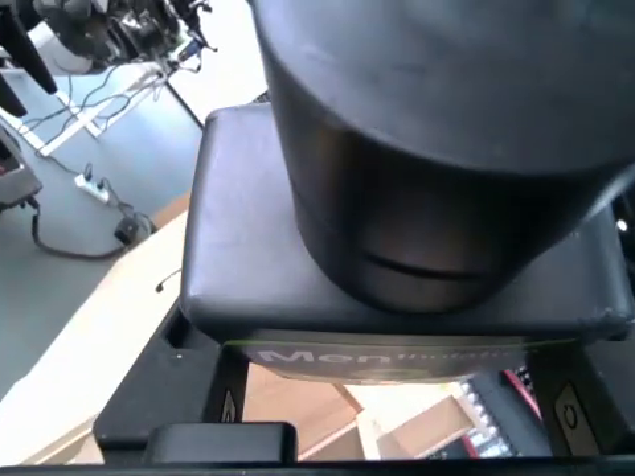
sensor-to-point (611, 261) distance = 7.2cm
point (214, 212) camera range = 7.6cm
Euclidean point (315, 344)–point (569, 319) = 4.4cm
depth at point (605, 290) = 7.1cm
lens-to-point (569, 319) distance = 7.0cm
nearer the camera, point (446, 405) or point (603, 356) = point (603, 356)
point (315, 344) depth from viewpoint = 7.8cm
